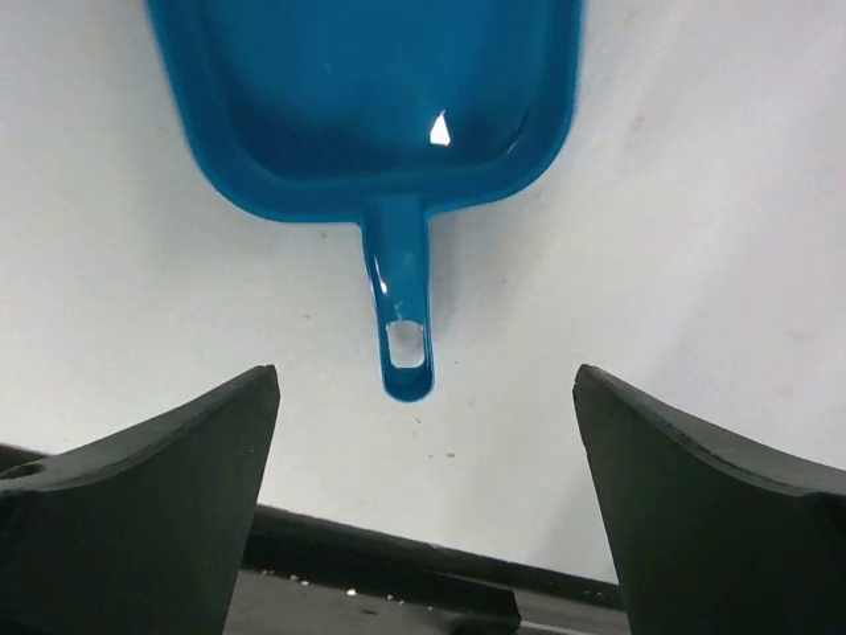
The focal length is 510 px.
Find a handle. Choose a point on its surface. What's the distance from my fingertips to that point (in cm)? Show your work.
Where the fingertips would meet: at (419, 370), depth ≈ 14.9 cm
Handle: at (394, 228), depth ≈ 16.0 cm
Ahead = object depth - fingertip depth = 16.0 - 14.9 = 1.1 cm
Right of the fingertips ≈ -0.8 cm
Down from the fingertips ≈ -4.3 cm
Distance = sqrt(ahead^2 + right^2 + down^2) = sqrt(1.1^2 + (-0.8)^2 + (-4.3)^2) = 4.5 cm
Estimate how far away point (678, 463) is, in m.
0.086
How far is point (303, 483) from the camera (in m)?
0.226
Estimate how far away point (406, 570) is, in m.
0.260
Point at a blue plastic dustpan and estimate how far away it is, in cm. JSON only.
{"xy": [380, 115], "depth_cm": 15.7}
